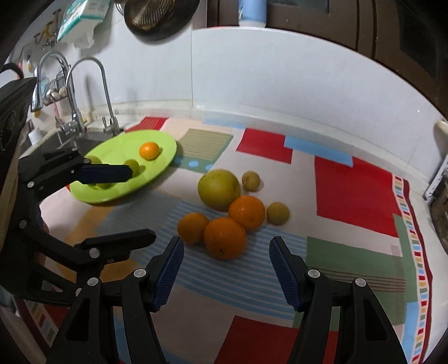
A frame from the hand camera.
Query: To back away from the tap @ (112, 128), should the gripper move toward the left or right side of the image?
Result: right
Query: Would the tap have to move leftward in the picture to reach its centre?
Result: no
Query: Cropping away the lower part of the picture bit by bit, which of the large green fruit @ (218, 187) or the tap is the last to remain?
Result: the tap
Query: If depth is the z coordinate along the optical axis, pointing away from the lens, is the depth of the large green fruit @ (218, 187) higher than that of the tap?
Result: no
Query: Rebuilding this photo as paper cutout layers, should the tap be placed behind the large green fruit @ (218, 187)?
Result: yes
